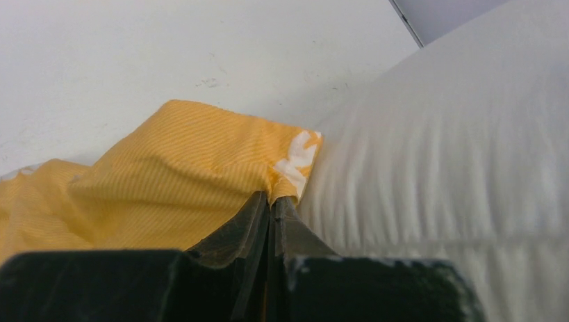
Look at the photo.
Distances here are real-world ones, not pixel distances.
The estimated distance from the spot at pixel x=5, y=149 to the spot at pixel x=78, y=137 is 78 millimetres.
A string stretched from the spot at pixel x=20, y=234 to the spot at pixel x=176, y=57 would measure 322 millimetres.
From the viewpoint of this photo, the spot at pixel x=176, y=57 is 483 millimetres away.
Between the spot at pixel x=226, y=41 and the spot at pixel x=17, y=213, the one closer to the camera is the spot at pixel x=17, y=213.
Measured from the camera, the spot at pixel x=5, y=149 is 361 millimetres away.
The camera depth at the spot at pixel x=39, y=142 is 376 millimetres.
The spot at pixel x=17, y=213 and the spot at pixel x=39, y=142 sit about 126 millimetres from each other.
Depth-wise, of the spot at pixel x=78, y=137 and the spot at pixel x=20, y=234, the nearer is the spot at pixel x=20, y=234.
